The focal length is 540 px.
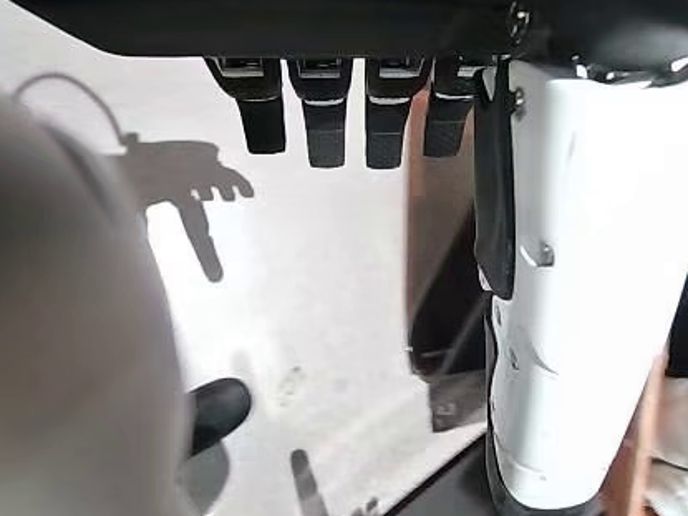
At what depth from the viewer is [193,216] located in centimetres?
59.8

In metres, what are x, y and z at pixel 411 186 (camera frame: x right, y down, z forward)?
(0.084, -0.088, 0.658)

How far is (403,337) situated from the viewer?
66.5 centimetres

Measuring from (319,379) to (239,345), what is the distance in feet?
0.331

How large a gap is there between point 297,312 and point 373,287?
9.5 cm

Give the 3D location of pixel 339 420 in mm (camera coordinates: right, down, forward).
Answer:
(-6, 188, 655)

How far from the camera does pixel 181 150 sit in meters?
0.595

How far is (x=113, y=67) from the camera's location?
56.8 cm

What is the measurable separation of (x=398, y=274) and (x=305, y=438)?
0.217 m

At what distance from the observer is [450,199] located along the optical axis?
0.675 metres

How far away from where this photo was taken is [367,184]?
0.644 metres

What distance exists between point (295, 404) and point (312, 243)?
0.606 feet

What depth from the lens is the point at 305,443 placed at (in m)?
0.647

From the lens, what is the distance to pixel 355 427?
0.659m

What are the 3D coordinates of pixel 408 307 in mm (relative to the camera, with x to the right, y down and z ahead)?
(79, 60, 664)

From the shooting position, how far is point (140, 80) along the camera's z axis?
1.890ft
